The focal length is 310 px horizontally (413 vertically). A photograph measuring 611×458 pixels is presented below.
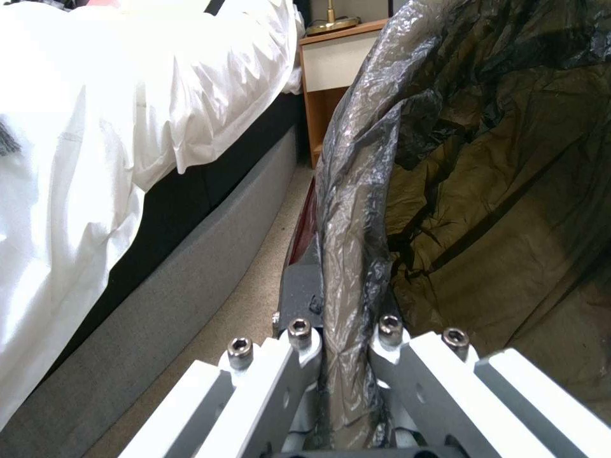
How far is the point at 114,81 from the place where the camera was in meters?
0.471

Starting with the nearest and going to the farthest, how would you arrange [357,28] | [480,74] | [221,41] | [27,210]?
1. [480,74]
2. [27,210]
3. [221,41]
4. [357,28]

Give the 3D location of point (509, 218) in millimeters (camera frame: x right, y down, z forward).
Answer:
(138, -7, 207)

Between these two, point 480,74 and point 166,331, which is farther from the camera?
point 166,331

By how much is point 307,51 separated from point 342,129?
124.4cm

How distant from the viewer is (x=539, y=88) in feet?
0.564

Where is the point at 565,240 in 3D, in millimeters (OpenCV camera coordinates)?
(170, 4, 199)

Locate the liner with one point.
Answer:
[356,210]

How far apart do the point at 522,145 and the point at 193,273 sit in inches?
26.70

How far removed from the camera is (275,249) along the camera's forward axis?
39.03 inches

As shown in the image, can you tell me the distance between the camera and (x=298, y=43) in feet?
4.098

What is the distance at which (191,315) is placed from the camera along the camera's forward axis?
735mm

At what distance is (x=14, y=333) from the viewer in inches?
13.90

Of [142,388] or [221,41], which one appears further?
[221,41]

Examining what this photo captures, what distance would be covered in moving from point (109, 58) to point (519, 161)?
1.788 ft

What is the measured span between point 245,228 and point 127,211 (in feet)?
1.473

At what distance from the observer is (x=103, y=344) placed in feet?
1.829

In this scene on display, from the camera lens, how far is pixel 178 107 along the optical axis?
0.542 metres
